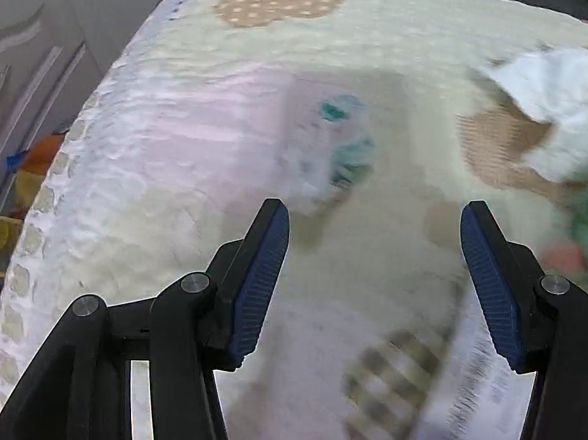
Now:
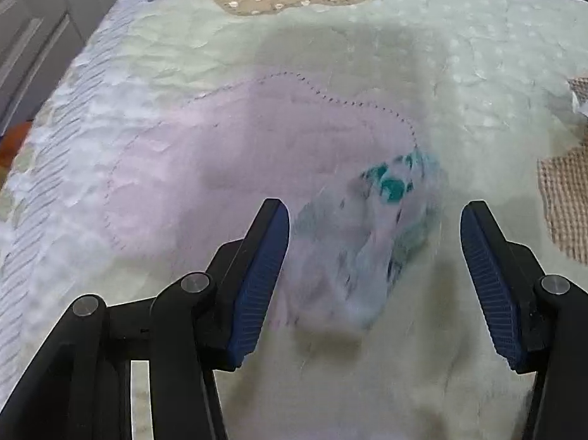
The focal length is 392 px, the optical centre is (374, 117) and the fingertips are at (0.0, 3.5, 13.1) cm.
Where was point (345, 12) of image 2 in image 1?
[316, 22]
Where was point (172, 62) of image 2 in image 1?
[190, 62]
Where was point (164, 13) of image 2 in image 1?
[183, 28]
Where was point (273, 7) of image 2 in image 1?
[263, 21]
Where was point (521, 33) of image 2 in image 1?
[453, 28]
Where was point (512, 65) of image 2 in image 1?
[442, 52]
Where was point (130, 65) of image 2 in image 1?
[159, 64]
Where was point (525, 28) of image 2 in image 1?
[458, 24]
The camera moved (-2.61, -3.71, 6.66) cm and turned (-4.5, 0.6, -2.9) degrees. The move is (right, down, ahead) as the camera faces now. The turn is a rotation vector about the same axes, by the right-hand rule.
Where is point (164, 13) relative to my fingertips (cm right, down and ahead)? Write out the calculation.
In image 1: (183, 28)
Lens distortion: noticeable, but triangulation still works here
Corrected for the turn = (183, 28) rotated by (4.5, -0.6, 2.9) degrees = (179, -16)
Shift in y = -16 - 13 = -29 px
Pixels from centre = -16 - 117 = -133 px
Depth = (focal length × move down - pixels from centre × move ahead) / shift = (392 × (-3.71) - (-133) × 6.66) / (-29) = (-1454.32 - (-885.78)) / (-29) = -568.54 / (-29) = 19.6 cm
Right of the camera ≈ -12.0 cm
Down from the camera ≈ -6.0 cm
From the fingertips = (right, down, depth) - fingertips = (-12.0, -6.0, 19.6) - (0.0, 3.5, 13.1) = (-12.0, -9.5, 6.5) cm
Between the fingers? no
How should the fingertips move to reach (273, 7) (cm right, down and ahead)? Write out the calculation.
In image 1: (263, 21)
Lens distortion: too large to triangulate
Depth ≈ 20.4 cm
Right of the camera ≈ -5.6 cm
Down from the camera ≈ -6.0 cm
From the fingertips = (right, down, depth) - fingertips = (-5.6, -6.0, 20.4) - (0.0, 3.5, 13.1) = (-5.6, -9.5, 7.3) cm
Between the fingers? no
